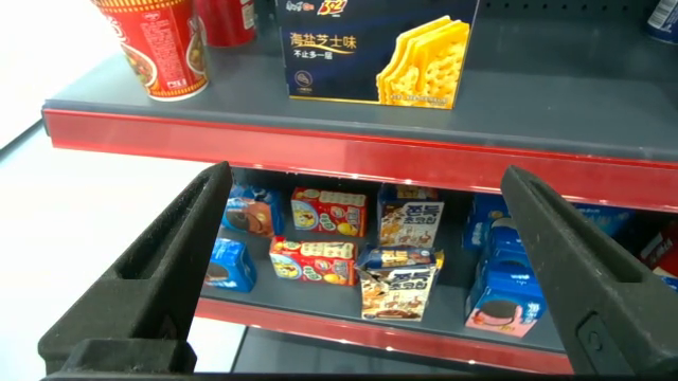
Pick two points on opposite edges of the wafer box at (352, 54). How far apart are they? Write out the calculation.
Actual span ~ 16.7 cm
Edge pixels: (284, 54), (465, 54)
Span in the image = 465 - 284 = 181 px
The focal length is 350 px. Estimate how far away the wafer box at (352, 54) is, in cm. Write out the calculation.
Distance = focal length * actual span / span in the image = 350 * 16.7 / 181 = 32.3 cm
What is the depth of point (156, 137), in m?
0.384
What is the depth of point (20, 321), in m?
1.090
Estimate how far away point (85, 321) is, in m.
0.068
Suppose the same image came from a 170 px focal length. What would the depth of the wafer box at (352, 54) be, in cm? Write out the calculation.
Distance = focal length * actual span / span in the image = 170 * 16.7 / 181 = 15.7 cm
